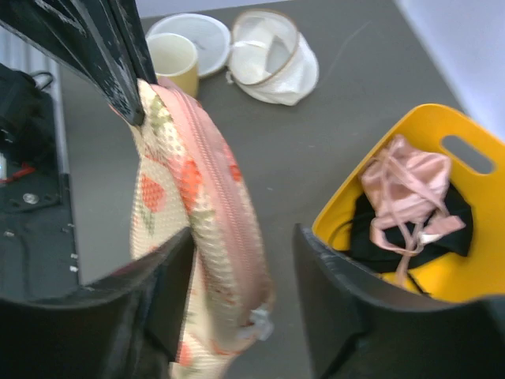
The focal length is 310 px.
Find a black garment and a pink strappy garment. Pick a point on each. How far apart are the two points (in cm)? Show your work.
Black garment: pixel (379, 260), depth ≈ 42.0 cm
Pink strappy garment: pixel (405, 179), depth ≈ 40.5 cm
Offset in the image plane ≈ 11.3 cm
Depth offset = 42.0 - 40.5 = 1.5 cm
Straight-line distance = √(offset in the image plane² + depth offset²) = √(11.3² + 1.5²) = 11.4 cm
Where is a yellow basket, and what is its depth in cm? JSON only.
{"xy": [453, 278], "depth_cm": 42.9}
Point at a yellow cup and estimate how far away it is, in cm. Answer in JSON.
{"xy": [174, 54], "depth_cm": 45.5}
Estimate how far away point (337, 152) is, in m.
0.52
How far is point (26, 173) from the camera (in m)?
0.44
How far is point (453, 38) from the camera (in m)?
0.61
